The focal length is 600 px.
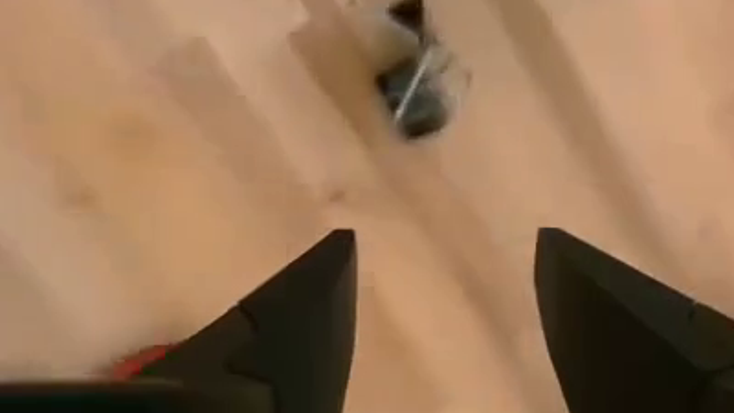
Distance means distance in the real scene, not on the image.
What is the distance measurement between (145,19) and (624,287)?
0.231 metres

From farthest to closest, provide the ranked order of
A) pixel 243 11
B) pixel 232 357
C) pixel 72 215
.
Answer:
pixel 72 215
pixel 243 11
pixel 232 357

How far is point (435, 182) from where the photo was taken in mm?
272

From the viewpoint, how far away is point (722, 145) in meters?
0.264

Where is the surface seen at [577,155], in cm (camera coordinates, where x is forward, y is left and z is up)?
(26.6, -9.6, 2.4)

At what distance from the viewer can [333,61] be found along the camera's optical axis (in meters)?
0.255

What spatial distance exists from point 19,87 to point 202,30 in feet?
0.275

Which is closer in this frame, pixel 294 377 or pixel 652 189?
pixel 294 377

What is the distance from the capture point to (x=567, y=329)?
9.0 centimetres

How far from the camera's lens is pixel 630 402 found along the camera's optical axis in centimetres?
7.3

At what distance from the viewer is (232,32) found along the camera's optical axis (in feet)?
0.825

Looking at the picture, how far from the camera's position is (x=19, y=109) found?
0.865ft

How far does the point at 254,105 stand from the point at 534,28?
4.97 inches

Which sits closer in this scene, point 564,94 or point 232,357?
point 232,357

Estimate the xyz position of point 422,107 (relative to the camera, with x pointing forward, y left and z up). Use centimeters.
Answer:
(26.0, -2.5, 4.4)

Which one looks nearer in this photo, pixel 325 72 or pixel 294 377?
pixel 294 377

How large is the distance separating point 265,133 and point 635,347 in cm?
21.5

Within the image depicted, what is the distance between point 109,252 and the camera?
11.20 inches

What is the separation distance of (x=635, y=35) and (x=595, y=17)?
20 mm

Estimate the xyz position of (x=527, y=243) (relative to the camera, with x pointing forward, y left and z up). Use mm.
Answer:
(280, -76, -17)

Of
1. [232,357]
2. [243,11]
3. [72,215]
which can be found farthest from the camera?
[72,215]

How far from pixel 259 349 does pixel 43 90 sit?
0.796 ft

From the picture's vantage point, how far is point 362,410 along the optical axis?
12.23 inches
